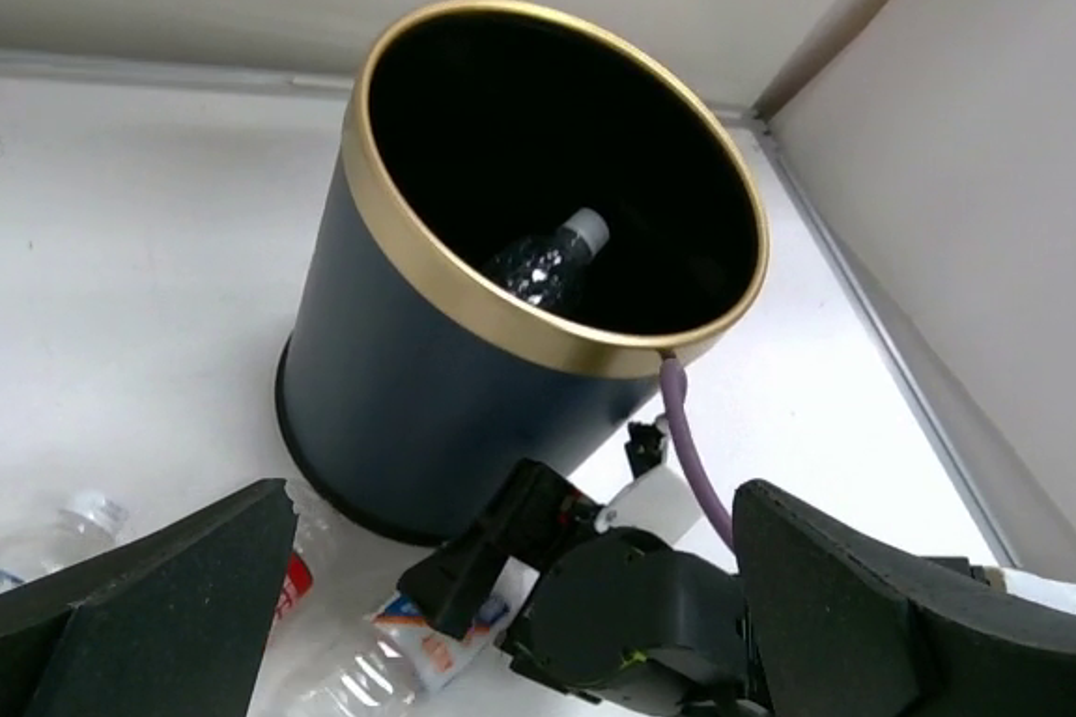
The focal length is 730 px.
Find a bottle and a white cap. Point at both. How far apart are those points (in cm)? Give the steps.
Bottle: at (540, 267), depth ≈ 48.0 cm
White cap: at (96, 506), depth ≈ 43.7 cm
Difference across the image ≈ 30.8 cm
Depth difference = 48.0 - 43.7 = 4.3 cm
Total distance = sqrt(difference across the image^2 + depth difference^2) = sqrt(30.8^2 + 4.3^2) = 31.1 cm
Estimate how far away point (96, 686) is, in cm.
8.5
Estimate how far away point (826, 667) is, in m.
0.10
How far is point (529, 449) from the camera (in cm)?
38.5
